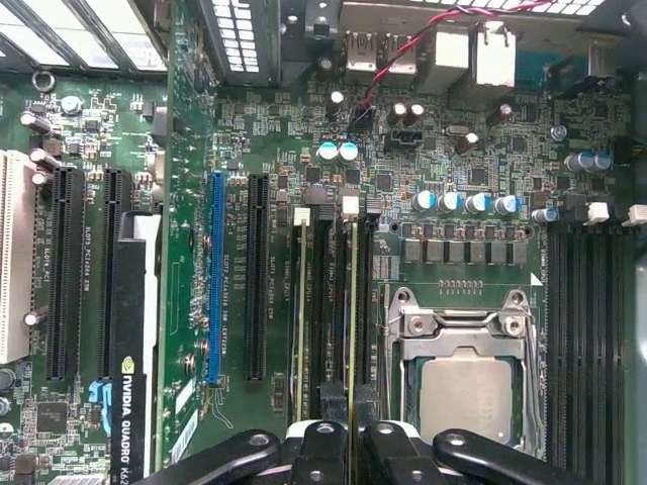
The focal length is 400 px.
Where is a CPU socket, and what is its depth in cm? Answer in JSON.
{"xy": [467, 379], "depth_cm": 18.2}
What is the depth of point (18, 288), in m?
0.16
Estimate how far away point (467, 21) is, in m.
0.16
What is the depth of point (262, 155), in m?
0.18
